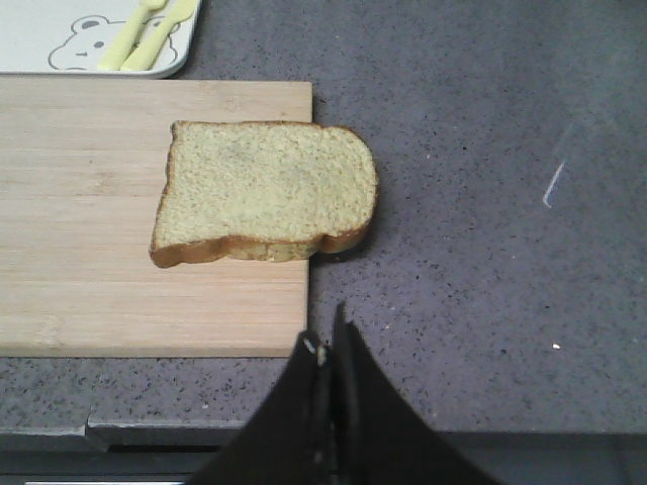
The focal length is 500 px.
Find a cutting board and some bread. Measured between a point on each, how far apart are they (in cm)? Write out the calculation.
Cutting board: pixel (121, 212), depth: about 33.0 cm
Bread: pixel (264, 193), depth: about 32.0 cm
Offset across the image: about 9.6 cm
Depth offset = 33.0 - 32.0 = 1.0 cm
Total distance = sqrt(offset across the image^2 + depth offset^2) = sqrt(9.6^2 + 1.0^2) = 9.7 cm
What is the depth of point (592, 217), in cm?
35.4
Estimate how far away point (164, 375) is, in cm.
28.1
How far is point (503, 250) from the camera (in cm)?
33.5
